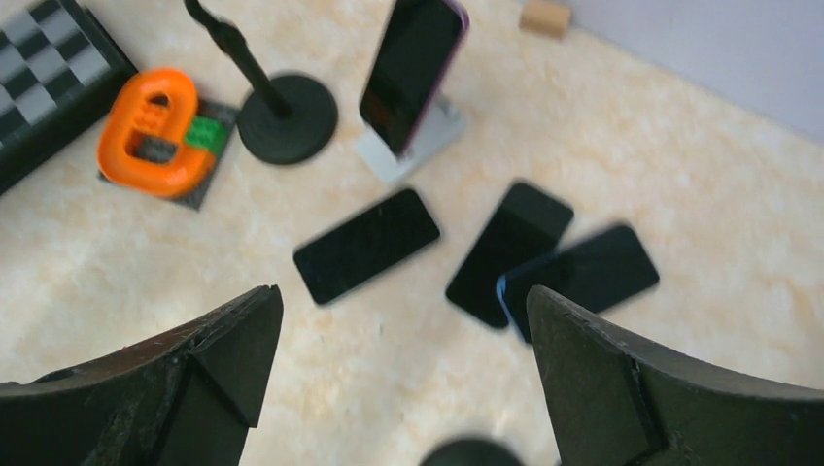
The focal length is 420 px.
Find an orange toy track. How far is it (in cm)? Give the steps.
Pixel: (155, 106)
Edges: (144, 191), (183, 73)
Apparent size = sqrt((183 - 144)^2 + (191 - 73)^2) = 124 px
Physical size: about 14.0 cm
Depth = focal length * physical size / apparent size = 420 * 14.0 / 124 = 47.4 cm
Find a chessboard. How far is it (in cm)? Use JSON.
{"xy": [67, 68], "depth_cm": 47.3}
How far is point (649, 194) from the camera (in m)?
0.42
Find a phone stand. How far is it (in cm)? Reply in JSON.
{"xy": [441, 128], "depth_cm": 45.5}
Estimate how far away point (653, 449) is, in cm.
7.2
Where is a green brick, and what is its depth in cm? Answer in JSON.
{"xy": [207, 135], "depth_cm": 44.9}
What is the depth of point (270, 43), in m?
0.51
